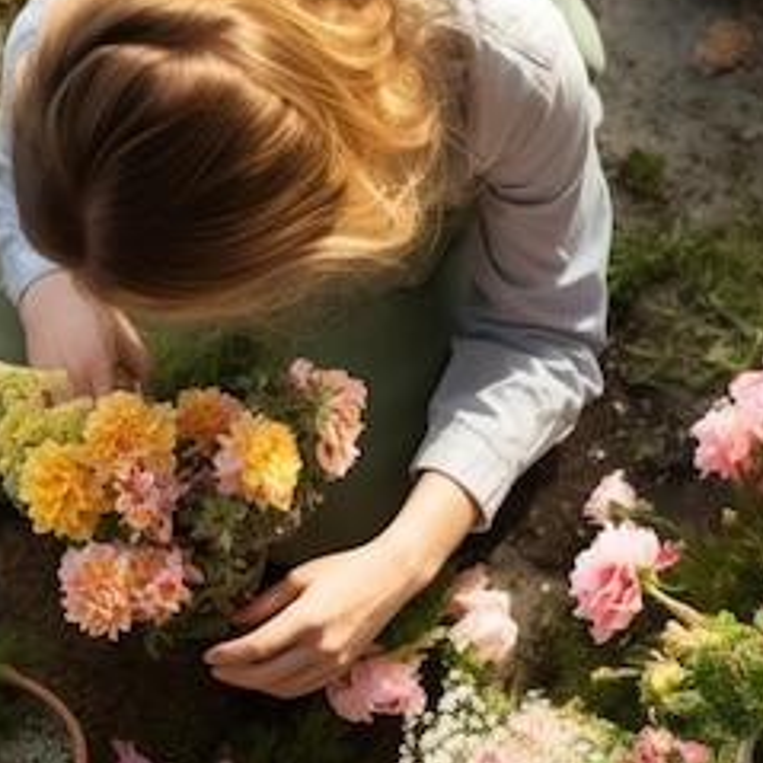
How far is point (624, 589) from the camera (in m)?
2.250
